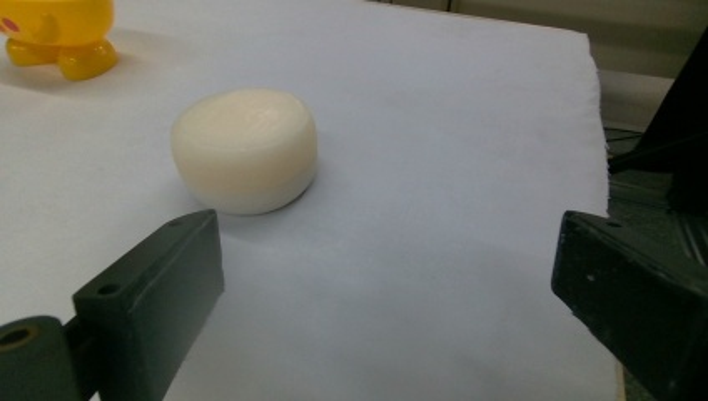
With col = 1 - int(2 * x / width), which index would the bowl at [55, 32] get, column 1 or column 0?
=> column 1
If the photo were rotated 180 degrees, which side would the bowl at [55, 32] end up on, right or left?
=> right
